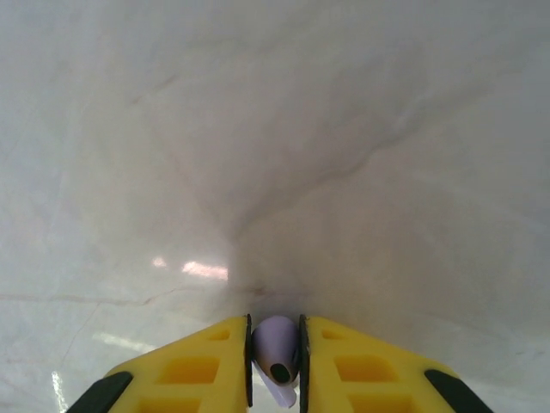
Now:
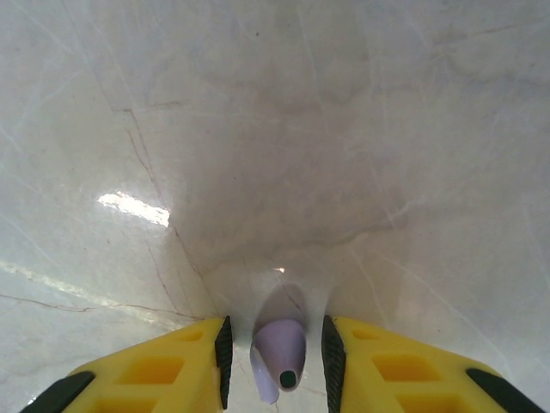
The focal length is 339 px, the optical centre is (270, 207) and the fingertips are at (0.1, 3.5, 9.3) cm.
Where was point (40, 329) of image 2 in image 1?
[119, 328]
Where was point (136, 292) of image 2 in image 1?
[184, 274]
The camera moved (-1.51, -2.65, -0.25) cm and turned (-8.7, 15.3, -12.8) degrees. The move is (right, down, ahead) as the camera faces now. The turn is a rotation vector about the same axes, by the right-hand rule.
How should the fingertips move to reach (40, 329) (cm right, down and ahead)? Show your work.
In image 1: (119, 328)
Lens distortion: small
With the camera's turn undone = (119, 328) rotated by (8.7, -15.3, 12.8) degrees = (-21, 237)
Disparity in y = 237 - 329 = -92 px
Pixels from centre = 237 - 207 = 30 px
Depth = (focal length * move down - pixels from centre * move ahead) / disparity = (339 * (-2.65) - 30 * (-0.25)) / (-92) = (-898.35 - (-7.5)) / (-92) = -890.85 / (-92) = 9.7 cm
Right of the camera = (x - centre x) * depth / focal length = (40 - 270) * 9.7 / 339 = -6.6 cm
Down from the camera = (y - centre y) * depth / focal length = (329 - 207) * 9.7 / 339 = 3.5 cm
Offset = (right, down, depth) - fingertips = (-6.6, 3.5, 9.7) - (0.1, 3.5, 9.3) = (-6.7, 0.0, 0.4) cm
Between the fingers? no
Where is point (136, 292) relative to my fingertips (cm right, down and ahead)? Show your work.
In image 1: (184, 274)
Lens distortion: small
With the camera's turn undone = (184, 274) rotated by (8.7, -15.3, 12.8) degrees = (72, 193)
Disparity in y = 193 - 292 = -99 px
Pixels from centre = 193 - 207 = -14 px
Depth = (focal length * move down - pixels from centre * move ahead) / disparity = (339 * (-2.65) - (-14) * (-0.25)) / (-99) = (-898.35 - 3.5) / (-99) = -901.85 / (-99) = 9.1 cm
Right of the camera = (x - centre x) * depth / focal length = (136 - 270) * 9.1 / 339 = -3.6 cm
Down from the camera = (y - centre y) * depth / focal length = (292 - 207) * 9.1 / 339 = 2.3 cm
Offset = (right, down, depth) - fingertips = (-3.6, 2.3, 9.1) - (0.1, 3.5, 9.3) = (-3.7, -1.2, -0.2) cm
Between the fingers? maybe
